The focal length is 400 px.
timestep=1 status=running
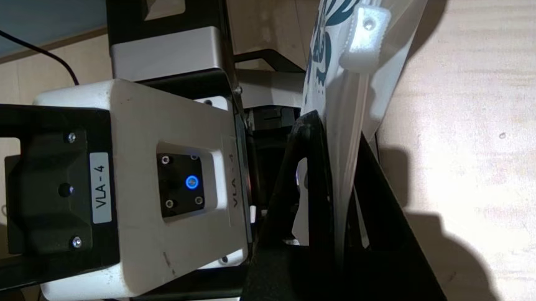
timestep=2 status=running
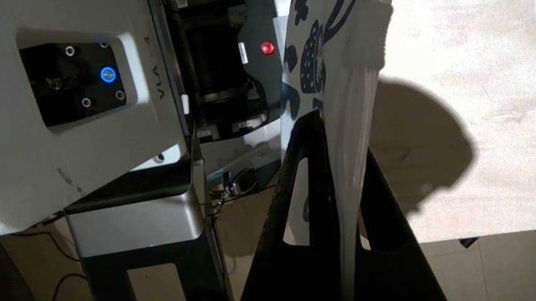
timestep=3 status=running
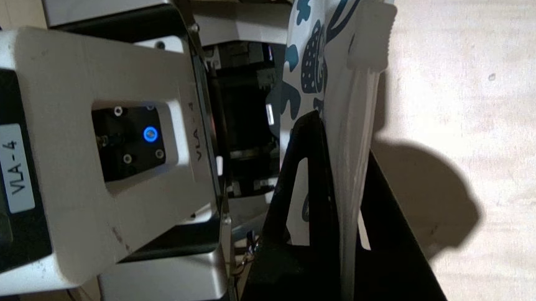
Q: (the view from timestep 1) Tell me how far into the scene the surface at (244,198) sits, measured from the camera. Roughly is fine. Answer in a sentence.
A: I'd estimate 49 cm.
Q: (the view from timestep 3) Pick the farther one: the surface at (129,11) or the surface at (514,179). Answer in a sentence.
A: The surface at (129,11) lies farther out.
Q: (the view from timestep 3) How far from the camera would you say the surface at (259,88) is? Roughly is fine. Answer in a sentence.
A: The surface at (259,88) sits about 91 cm away.
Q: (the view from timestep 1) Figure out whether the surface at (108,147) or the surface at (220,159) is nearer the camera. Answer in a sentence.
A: It looks like the surface at (108,147) is nearer.
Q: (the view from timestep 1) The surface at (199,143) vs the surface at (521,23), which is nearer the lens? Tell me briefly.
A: Should be the surface at (521,23).
